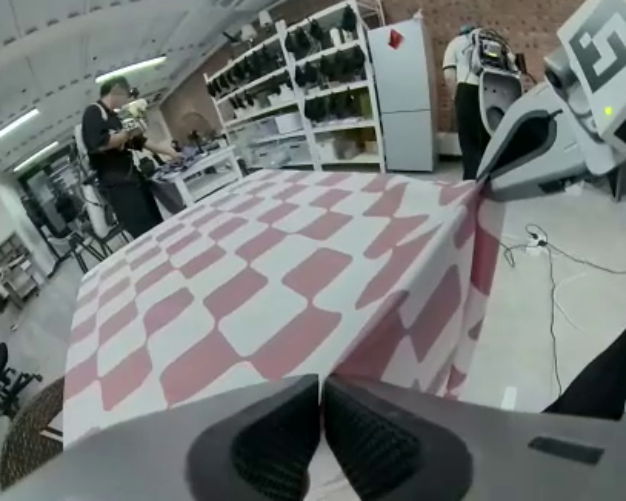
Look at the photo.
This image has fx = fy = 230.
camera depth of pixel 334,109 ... 8.4 ft
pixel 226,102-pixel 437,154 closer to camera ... pixel 437,154
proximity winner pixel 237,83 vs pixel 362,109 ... pixel 362,109
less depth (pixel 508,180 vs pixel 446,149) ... pixel 508,180
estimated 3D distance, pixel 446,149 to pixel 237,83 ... 10.5 ft
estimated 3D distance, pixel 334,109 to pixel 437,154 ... 4.4 ft
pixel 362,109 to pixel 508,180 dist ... 9.1 ft
